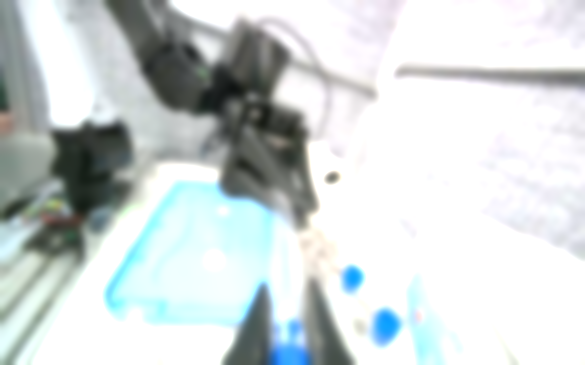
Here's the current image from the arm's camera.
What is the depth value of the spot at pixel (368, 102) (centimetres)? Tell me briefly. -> 81.3 centimetres, roughly.
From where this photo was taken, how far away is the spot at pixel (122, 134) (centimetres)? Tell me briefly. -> Roughly 33.3 centimetres from the viewpoint.
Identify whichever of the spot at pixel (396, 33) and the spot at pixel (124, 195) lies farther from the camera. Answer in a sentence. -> That would be the spot at pixel (396, 33).
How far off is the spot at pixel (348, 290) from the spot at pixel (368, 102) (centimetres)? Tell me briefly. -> approx 79.2 centimetres
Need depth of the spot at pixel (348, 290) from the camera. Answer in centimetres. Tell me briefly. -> 16.8 centimetres, roughly.
